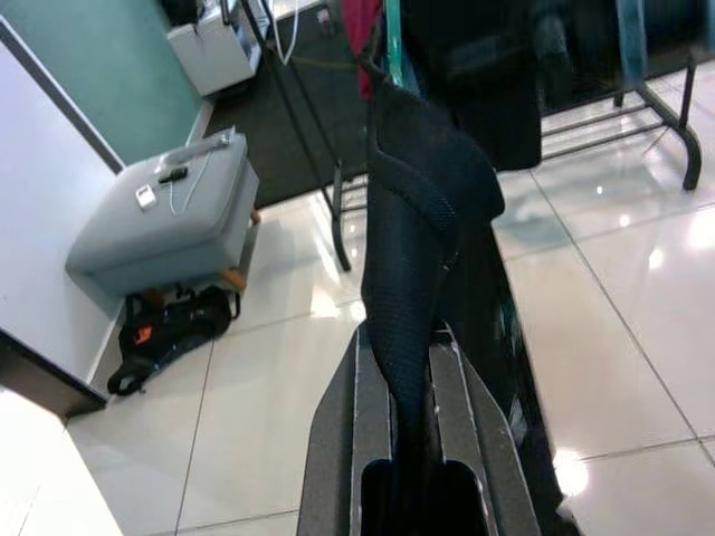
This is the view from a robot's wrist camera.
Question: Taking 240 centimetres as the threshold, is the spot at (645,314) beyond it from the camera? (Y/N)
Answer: N

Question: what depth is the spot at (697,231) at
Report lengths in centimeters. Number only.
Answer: 114.3

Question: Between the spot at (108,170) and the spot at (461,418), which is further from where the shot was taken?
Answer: spot at (108,170)

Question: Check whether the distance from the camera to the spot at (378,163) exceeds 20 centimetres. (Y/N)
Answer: N

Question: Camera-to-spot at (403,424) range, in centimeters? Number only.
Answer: 7.2

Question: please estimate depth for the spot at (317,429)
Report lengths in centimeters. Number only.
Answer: 7.1

